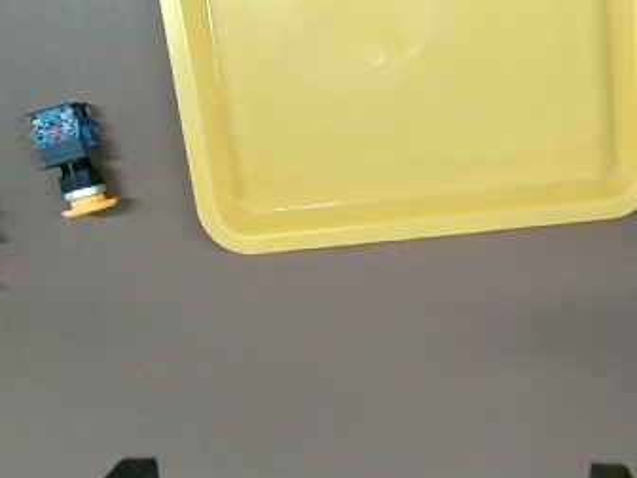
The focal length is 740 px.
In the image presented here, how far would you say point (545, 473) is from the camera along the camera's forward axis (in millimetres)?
591

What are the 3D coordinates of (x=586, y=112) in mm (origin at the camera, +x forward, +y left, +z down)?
(512, -195, -92)

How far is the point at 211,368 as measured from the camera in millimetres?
610

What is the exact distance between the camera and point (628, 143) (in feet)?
1.644

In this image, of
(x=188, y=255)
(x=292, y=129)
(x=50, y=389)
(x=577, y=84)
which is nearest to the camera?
(x=577, y=84)

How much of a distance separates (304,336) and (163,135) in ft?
0.613

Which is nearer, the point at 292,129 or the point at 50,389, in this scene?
the point at 292,129

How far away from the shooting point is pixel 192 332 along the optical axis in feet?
1.983

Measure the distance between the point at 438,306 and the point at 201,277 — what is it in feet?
0.608

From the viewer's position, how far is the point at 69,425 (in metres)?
0.643

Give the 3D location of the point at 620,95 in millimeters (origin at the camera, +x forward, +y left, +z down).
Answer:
(499, -217, -103)

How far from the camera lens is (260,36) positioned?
53.4 centimetres

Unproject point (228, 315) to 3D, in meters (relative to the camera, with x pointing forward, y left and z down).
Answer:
(0.596, 0.069, 0.060)

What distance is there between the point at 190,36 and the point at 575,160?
28.8cm

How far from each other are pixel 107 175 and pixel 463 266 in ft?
0.914

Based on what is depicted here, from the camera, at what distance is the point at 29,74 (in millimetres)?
569

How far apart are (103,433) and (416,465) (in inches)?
10.19

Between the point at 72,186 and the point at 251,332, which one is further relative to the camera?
the point at 251,332

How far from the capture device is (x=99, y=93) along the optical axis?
22.25 inches

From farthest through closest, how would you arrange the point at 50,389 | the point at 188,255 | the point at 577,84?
the point at 50,389 > the point at 188,255 > the point at 577,84

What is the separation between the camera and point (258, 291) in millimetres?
587

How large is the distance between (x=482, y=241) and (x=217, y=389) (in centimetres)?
24.6
